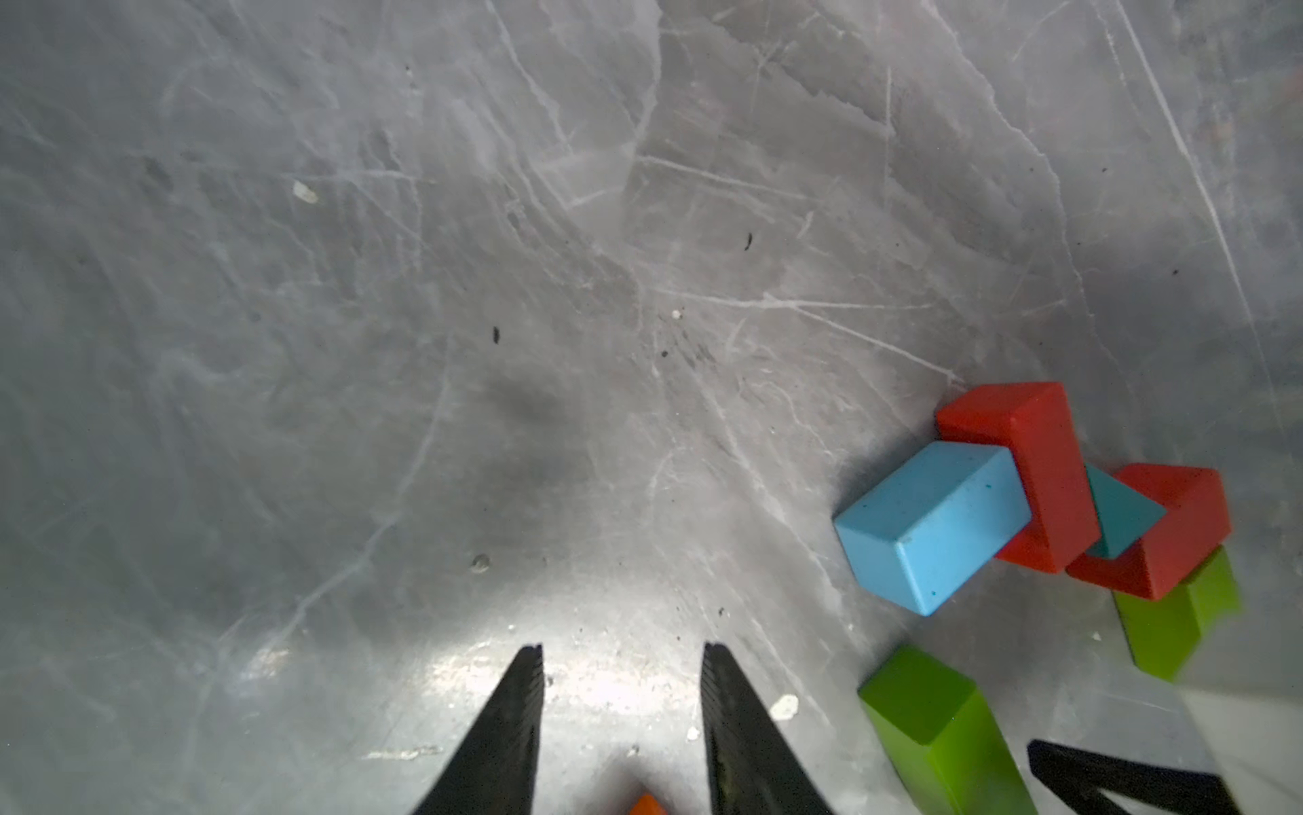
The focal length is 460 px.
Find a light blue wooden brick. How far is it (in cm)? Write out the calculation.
Position in the image: (934, 521)
Endpoints: (860, 583), (1013, 462)
Apparent span = √((1013 - 860)² + (583 - 462)²) = 195 px
Physical span ≈ 6.5 cm
Distance from the camera = focal length × physical span / apparent span = 460 × 6.5 / 195 = 15.3 cm
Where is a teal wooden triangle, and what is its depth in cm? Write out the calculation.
Position in the image: (1128, 513)
Endpoints: (1088, 553), (1127, 486)
Apparent span = √((1127 - 1088)² + (553 - 486)²) = 78 px
Physical span ≈ 2.8 cm
Distance from the camera = focal length × physical span / apparent span = 460 × 2.8 / 78 = 16.5 cm
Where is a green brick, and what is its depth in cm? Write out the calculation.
Position in the image: (930, 714)
Endpoints: (893, 765), (993, 718)
Apparent span = √((993 - 893)² + (765 - 718)²) = 110 px
Physical span ≈ 3.9 cm
Distance from the camera = focal length × physical span / apparent span = 460 × 3.9 / 110 = 16.3 cm
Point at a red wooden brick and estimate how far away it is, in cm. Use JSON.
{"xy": [1020, 417], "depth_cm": 15.8}
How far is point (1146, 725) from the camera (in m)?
0.229
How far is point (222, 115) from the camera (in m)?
0.113
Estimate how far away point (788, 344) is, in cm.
16.3
